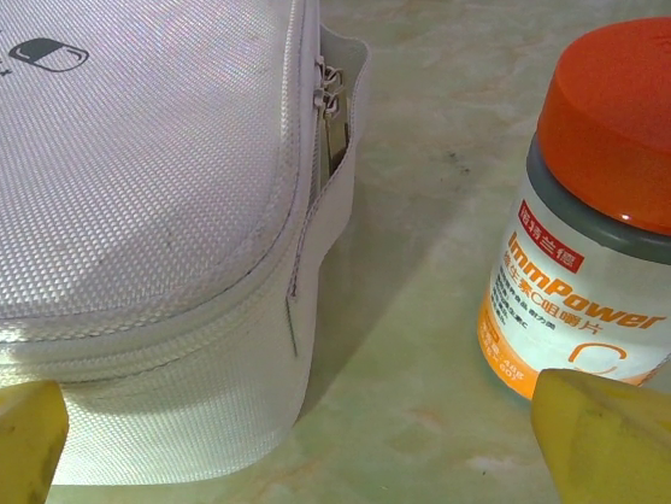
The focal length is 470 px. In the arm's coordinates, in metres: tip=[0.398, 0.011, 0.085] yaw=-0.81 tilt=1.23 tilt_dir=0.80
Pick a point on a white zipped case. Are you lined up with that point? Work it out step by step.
White zipped case: at (106, 142)
Where the gripper would land, going straight down: (326, 499)
Gap right in the image ≈ -0.048 m
Gap up in the image ≈ 0.063 m
Image right, in the arm's axes = (cos(yaw), sin(yaw)) = (cos(-0.81), sin(-0.81)) = (0.689, -0.724)
Image up, in the arm's axes = (-sin(yaw), cos(yaw)) = (0.724, 0.689)
Move = gap right × image right + gap up × image up = -0.048 × (0.689, -0.724) + 0.063 × (0.724, 0.689) = (0.013, 0.078) m
Goal = tip + move = (0.398, 0.011) + (0.013, 0.078) = (0.411, 0.089) m
Distance to move = √(0.013² + 0.078²) = 0.079 m
Lined up (within 0.02 m)? 0.079 ≥ 0.02, so no
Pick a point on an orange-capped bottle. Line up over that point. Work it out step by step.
Orange-capped bottle: at (593, 228)
Where the gripper would land, going straight down: (326, 499)
Gap right in the image ≈ 0.065 m
Gap up in the image ≈ 0.028 m
Image right, in the arm's axes = (cos(yaw), sin(yaw)) = (cos(-0.81), sin(-0.81)) = (0.689, -0.724)
Image up, in the arm's axes = (-sin(yaw), cos(yaw)) = (0.724, 0.689)
Move = gap right × image right + gap up × image up = 0.065 × (0.689, -0.724) + 0.028 × (0.724, 0.689) = (0.065, -0.028) m
Goal = tip + move = (0.398, 0.011) + (0.065, -0.028) = (0.463, -0.017) m
Distance to move = √(0.065² + (-0.028)²) = 0.071 m
Lined up before moving (within 0.02 m)? 0.071 ≥ 0.02, so no
